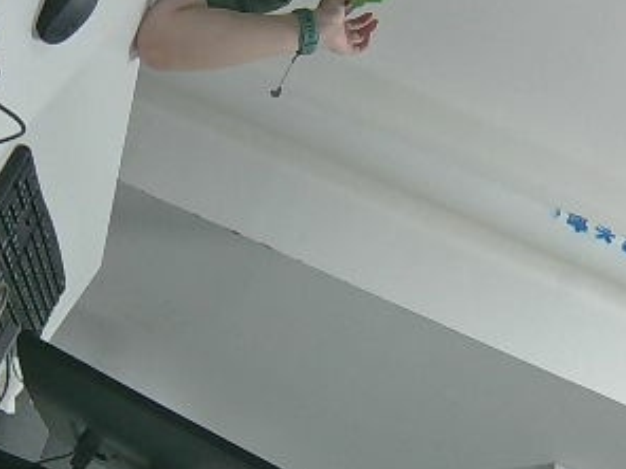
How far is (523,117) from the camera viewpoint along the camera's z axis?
2.768 m

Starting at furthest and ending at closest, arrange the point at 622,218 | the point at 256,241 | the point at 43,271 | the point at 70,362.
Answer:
the point at 622,218, the point at 256,241, the point at 43,271, the point at 70,362

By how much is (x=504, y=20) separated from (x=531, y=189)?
1.713ft

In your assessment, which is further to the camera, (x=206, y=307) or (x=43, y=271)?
(x=206, y=307)

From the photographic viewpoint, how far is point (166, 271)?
2.545 meters

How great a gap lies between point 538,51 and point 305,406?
113.7 centimetres

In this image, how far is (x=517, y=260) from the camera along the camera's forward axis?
2.600m

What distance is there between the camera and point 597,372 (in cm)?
240.3

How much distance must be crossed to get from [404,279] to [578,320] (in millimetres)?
463

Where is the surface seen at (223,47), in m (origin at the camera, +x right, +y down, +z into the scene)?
(-0.128, -0.264, 1.412)

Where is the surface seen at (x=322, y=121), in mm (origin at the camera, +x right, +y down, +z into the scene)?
(24, -293, 2592)

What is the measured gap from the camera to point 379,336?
8.062 feet

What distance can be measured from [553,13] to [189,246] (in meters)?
1.095

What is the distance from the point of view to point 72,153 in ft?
4.422

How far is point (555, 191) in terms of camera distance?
2872 mm

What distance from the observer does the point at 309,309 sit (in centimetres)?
247.2

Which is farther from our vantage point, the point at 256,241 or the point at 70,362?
the point at 256,241

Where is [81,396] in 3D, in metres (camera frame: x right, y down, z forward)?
(-0.240, 0.168, 1.004)

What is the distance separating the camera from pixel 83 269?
165.1 cm

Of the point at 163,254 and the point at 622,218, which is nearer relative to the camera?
the point at 163,254

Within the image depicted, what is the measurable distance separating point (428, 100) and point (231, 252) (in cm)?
77.8

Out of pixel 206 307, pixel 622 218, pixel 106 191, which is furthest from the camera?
pixel 622 218
